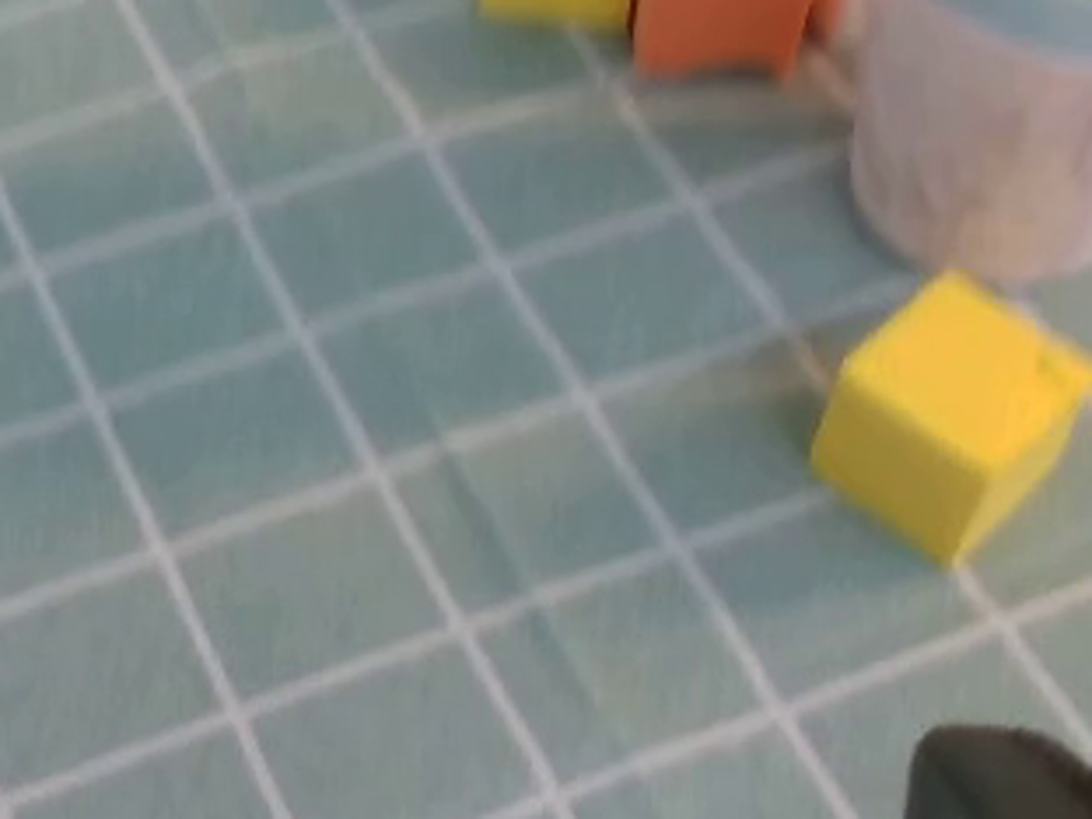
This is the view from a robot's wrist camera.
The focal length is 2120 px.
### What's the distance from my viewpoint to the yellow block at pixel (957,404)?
Maybe 0.405 m.

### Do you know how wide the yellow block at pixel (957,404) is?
My estimate is 0.045 m.

